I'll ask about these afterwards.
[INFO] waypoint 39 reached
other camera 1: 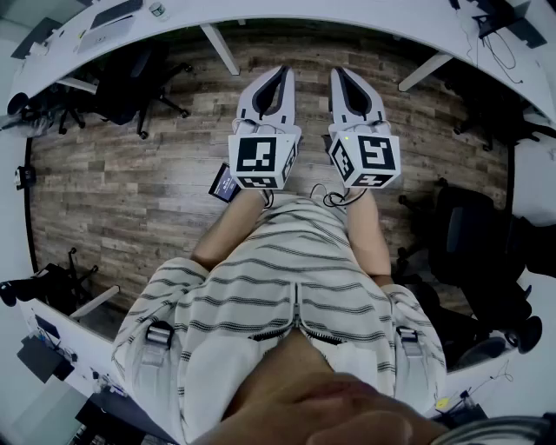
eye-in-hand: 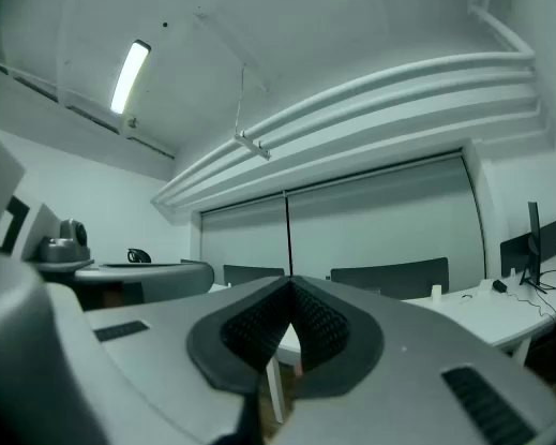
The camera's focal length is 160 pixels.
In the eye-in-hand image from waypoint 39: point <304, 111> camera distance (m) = 0.9
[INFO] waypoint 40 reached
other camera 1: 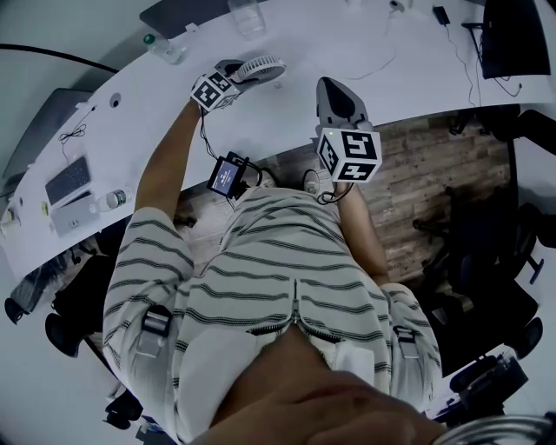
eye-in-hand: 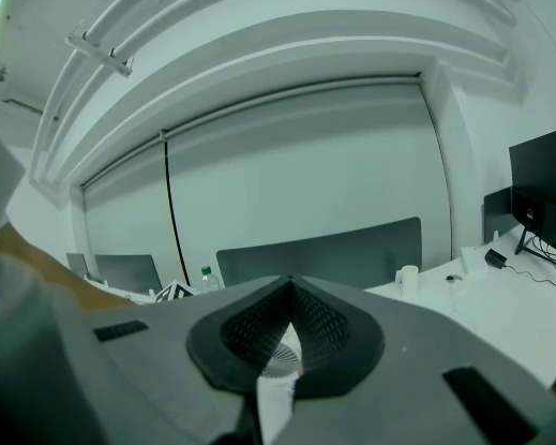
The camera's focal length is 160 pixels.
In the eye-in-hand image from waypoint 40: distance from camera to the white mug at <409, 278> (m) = 0.4
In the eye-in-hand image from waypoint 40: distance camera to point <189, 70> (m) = 0.6
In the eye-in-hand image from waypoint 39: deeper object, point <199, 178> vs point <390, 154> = point <199, 178>
